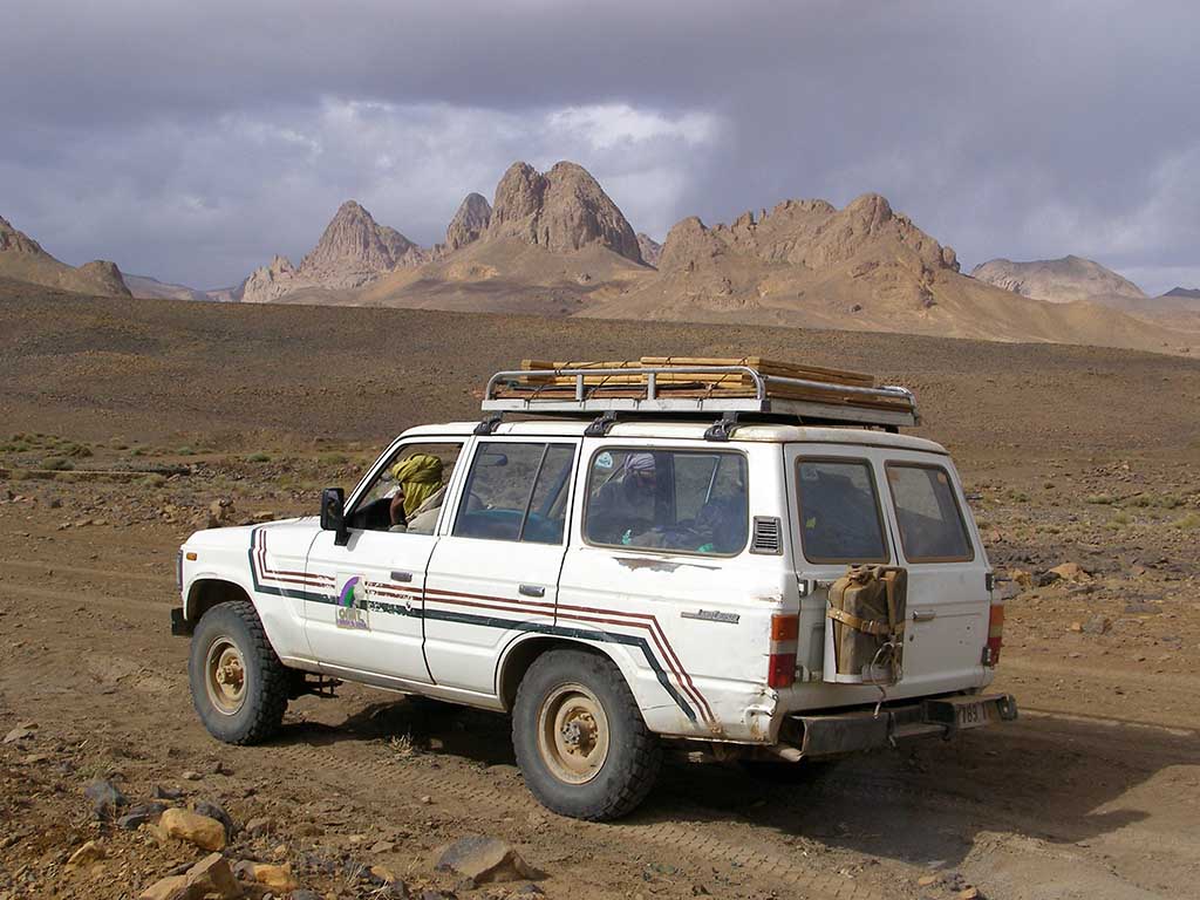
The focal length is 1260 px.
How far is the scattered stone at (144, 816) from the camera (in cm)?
543.0
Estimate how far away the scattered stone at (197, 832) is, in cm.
510.2
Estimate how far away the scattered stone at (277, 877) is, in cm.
474.6
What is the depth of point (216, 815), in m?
5.434
